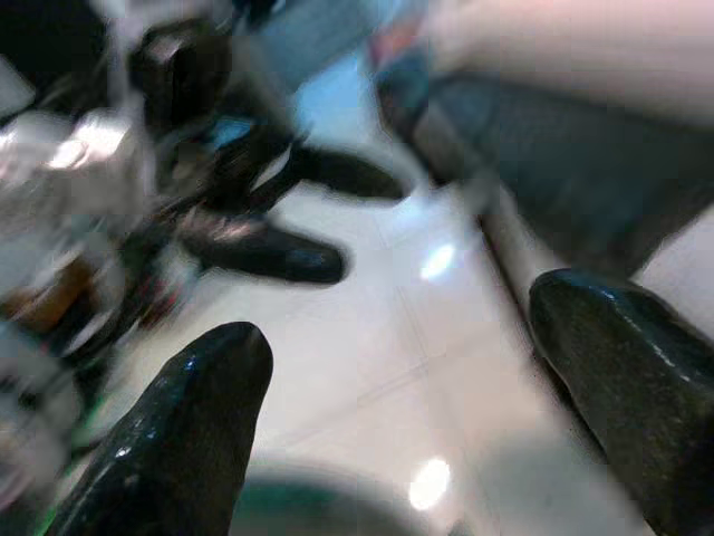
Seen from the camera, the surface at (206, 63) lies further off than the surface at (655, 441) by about 10.4 centimetres.
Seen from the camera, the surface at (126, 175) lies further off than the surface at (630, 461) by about 19.9 centimetres.
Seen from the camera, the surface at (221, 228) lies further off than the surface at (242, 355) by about 8.2 centimetres.
